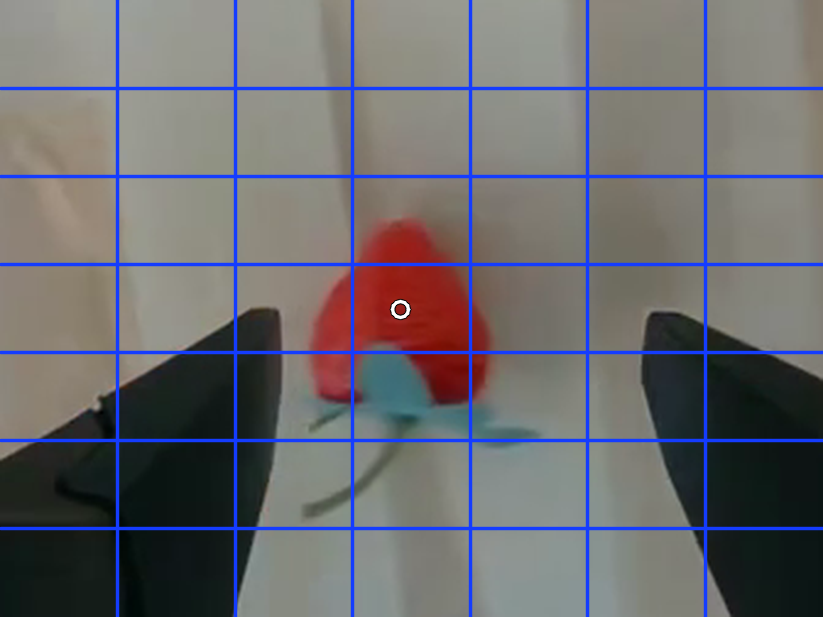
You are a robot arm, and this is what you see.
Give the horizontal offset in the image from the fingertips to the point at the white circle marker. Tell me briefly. That's 9 millimeters to the left.
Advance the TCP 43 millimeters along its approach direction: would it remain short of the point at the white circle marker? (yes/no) no
